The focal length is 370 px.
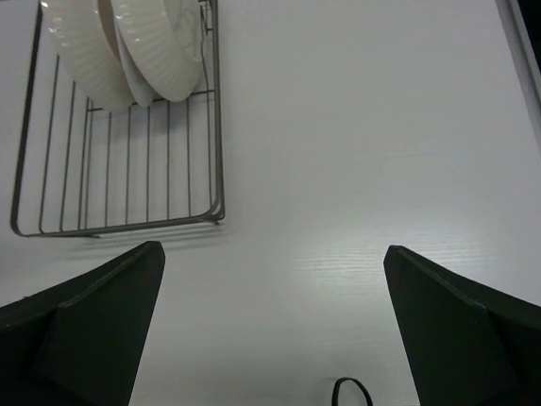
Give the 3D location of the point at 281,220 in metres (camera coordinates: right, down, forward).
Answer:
(0.015, 0.023, 0.490)

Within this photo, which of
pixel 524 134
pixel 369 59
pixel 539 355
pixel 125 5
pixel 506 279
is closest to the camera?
pixel 539 355

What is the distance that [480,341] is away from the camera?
0.08 meters

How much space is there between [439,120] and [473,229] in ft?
0.50

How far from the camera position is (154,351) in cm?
47.1

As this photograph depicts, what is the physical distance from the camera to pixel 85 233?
0.47 metres

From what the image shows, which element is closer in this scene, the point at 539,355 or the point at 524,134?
the point at 539,355

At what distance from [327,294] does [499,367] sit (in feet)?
1.29

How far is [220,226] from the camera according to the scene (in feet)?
1.65

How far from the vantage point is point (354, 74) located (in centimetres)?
53.1

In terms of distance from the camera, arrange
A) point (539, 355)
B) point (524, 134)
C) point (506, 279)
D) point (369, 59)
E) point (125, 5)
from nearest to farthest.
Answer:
point (539, 355) < point (125, 5) < point (506, 279) < point (524, 134) < point (369, 59)

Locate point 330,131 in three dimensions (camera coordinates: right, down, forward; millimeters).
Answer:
(84, -99, 513)

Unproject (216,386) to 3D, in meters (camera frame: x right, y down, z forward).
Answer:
(-0.065, 0.222, 0.449)

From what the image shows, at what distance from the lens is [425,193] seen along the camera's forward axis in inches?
18.49

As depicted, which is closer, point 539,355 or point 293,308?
point 539,355

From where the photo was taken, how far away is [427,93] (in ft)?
1.66

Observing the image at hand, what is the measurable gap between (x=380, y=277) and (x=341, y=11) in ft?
1.32

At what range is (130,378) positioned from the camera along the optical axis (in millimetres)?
119

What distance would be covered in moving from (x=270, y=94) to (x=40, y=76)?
39.8 centimetres

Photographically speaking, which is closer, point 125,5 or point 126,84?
point 125,5

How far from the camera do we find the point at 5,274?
21.05 inches

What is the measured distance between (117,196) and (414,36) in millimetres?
491

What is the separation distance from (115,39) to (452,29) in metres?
0.46
